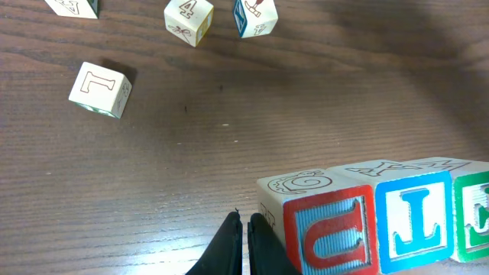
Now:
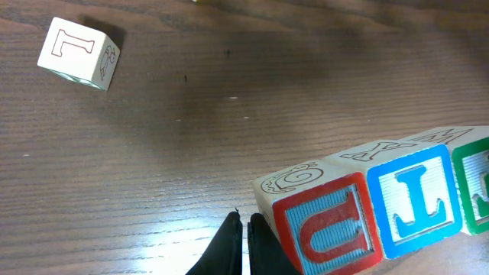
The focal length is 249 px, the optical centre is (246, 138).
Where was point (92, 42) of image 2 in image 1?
[113, 81]
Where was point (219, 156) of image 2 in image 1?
[213, 173]
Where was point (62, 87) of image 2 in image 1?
[81, 116]
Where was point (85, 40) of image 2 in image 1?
[107, 80]
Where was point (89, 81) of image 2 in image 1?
[108, 111]
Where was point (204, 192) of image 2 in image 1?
[200, 205]
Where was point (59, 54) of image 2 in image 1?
[87, 91]
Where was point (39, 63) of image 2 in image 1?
[70, 98]
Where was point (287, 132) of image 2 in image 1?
[270, 153]
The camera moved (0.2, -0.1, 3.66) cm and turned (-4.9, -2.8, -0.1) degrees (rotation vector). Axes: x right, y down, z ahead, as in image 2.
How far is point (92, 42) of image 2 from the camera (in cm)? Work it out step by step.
Match in image 1: (113, 81)
Lens distortion: small
Without the rotation = (113, 81) rotated by (4.9, 2.8, 0.1) degrees = (126, 60)
Disparity in x = 126 − 92 = 34 px
Pixels from centre = 126 − 246 = -120 px
Depth = (focal length × move right − pixels from centre × move ahead) ÷ disparity = (249 × 0.2 − (-120) × 3.66) ÷ 34 = (49.8 − (-439.2)) ÷ 34 = 489 ÷ 34 = 14.4 cm
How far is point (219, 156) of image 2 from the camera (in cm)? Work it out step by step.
Match in image 1: (213, 173)
Lens distortion: small
Without the rotation = (213, 173) rotated by (4.9, 2.8, 0.1) degrees = (225, 151)
Disparity in x = 225 − 219 = 6 px, too small to triangulate
Depth ≈ 18.6 cm
